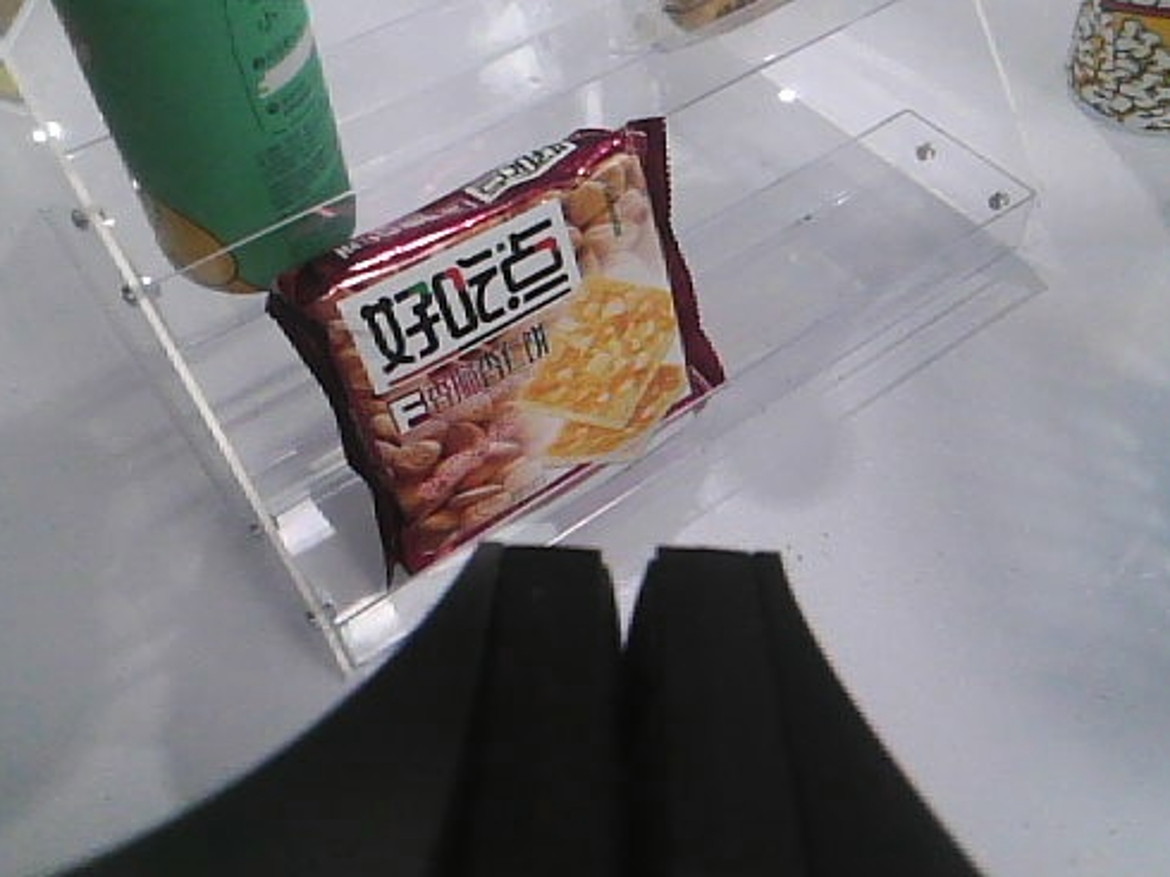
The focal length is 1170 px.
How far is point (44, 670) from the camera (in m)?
0.411
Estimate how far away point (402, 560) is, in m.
0.405
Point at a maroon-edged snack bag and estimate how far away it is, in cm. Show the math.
Pixel: (502, 340)
Opposite edges: (340, 426), (681, 258)
Size in the image = sqrt((681 - 340)^2 + (426 - 258)^2) = 380 px
True size: about 13.6 cm
Distance from the camera = focal length * true size / size in the image = 1170 * 13.6 / 380 = 41.9 cm
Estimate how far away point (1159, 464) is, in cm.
45.6
